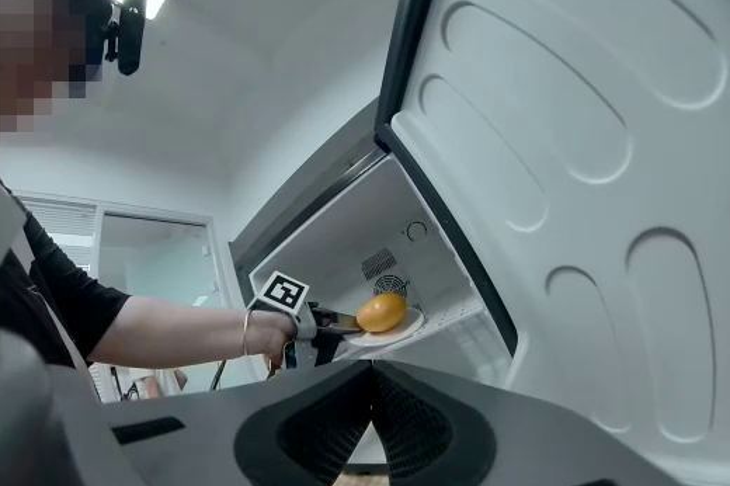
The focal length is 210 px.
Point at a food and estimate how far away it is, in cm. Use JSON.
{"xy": [385, 312], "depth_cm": 35.3}
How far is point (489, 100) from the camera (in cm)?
10.6
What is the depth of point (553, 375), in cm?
12.1
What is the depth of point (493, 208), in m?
0.139
